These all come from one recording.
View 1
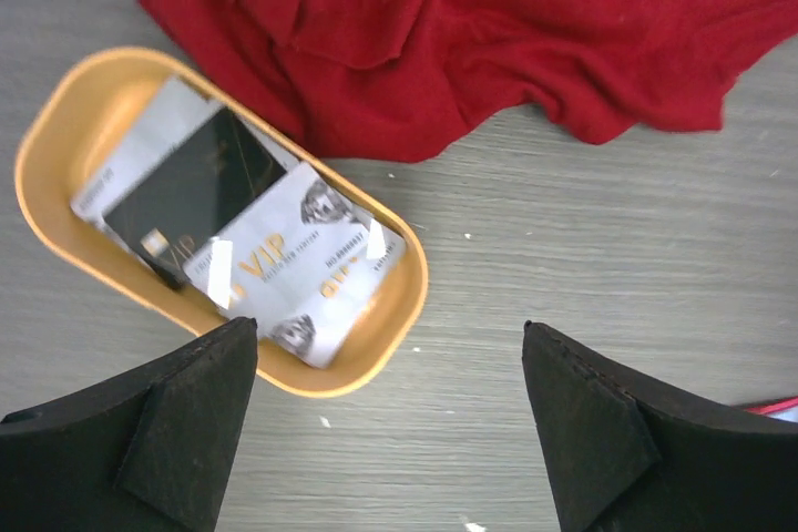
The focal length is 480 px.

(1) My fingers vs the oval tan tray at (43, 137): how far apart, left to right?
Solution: Left: 6.1 inches
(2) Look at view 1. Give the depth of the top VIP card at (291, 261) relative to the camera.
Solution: Approximately 9.9 inches
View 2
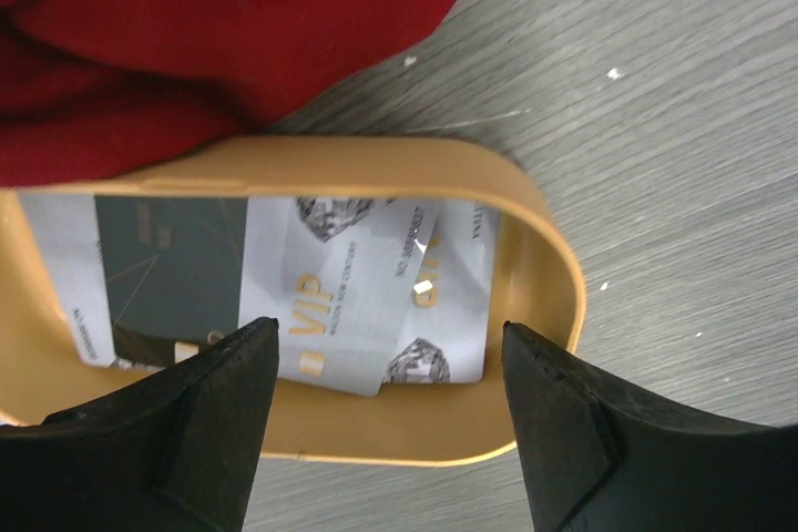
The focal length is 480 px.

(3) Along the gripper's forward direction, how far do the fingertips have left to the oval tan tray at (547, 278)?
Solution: Approximately 0.3 inches
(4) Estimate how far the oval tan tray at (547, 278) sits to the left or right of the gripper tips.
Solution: Right: 1.9 inches
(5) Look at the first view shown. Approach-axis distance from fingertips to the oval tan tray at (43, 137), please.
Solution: Approximately 3.9 inches
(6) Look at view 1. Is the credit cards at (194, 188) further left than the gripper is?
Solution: Yes
